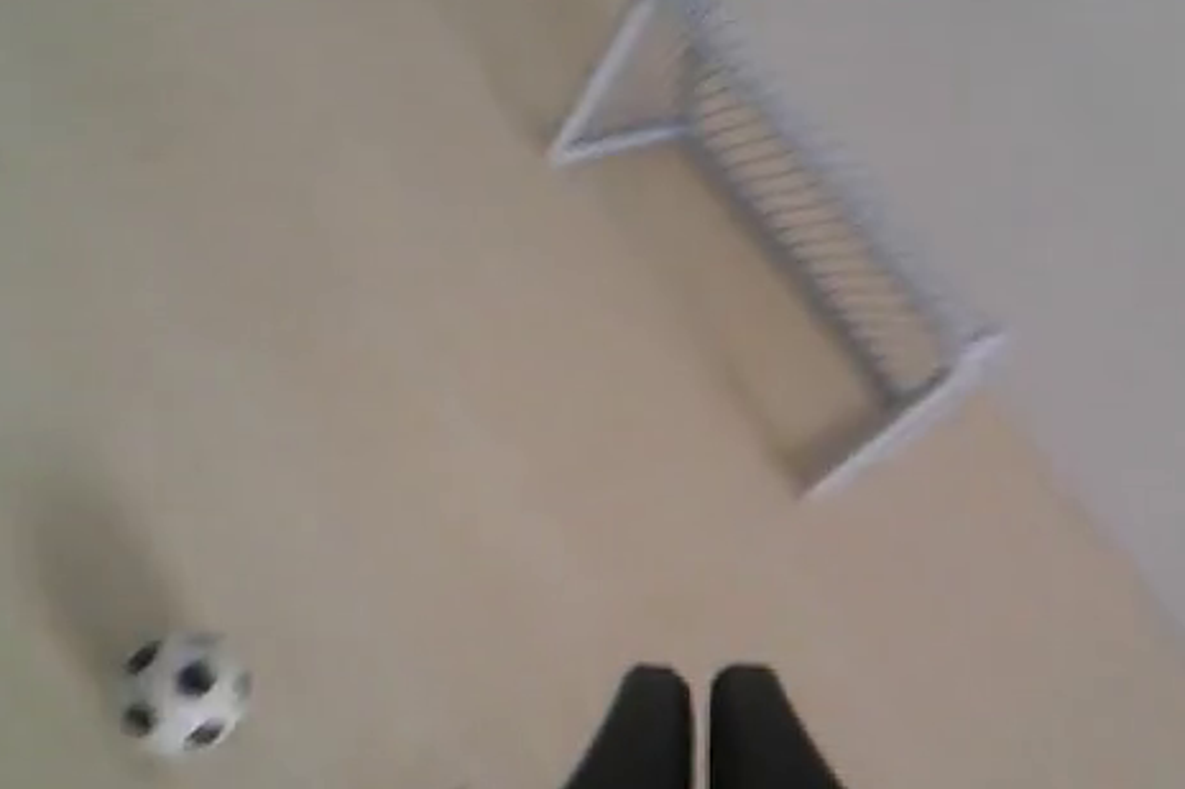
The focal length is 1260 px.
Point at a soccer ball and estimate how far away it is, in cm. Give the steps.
Position in the image: (182, 690)
Endpoints: (183, 634), (183, 754)
Size in the image = 754 - 634 = 120 px
Actual size: about 3.4 cm
Depth = focal length * actual size / size in the image = 1260 * 3.4 / 120 = 35.7 cm
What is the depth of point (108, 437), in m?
0.417
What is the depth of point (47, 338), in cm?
42.4
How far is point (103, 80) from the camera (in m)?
0.491
